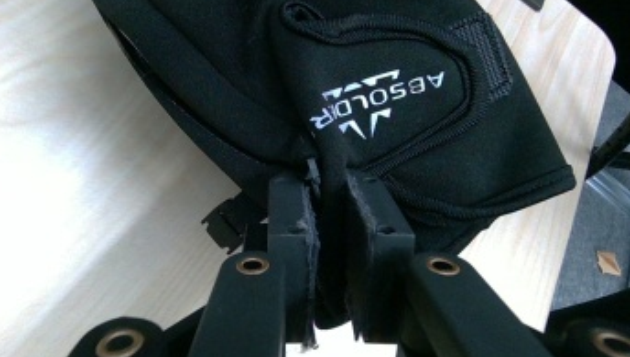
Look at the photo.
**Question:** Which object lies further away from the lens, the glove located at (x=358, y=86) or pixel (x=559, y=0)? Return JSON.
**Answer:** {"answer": "pixel (x=559, y=0)"}

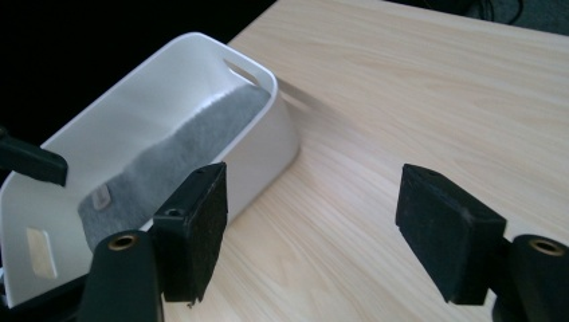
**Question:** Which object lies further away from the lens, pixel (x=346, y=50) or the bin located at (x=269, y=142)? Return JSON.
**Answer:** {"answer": "pixel (x=346, y=50)"}

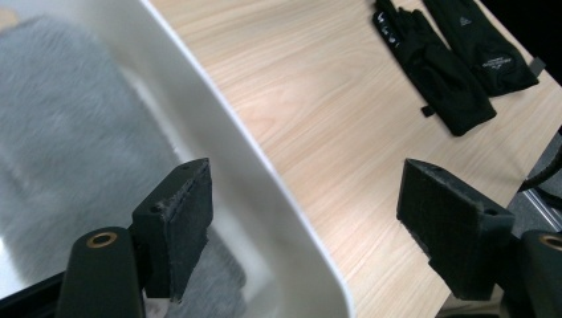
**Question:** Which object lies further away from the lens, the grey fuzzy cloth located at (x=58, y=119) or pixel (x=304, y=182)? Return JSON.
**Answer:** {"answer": "pixel (x=304, y=182)"}

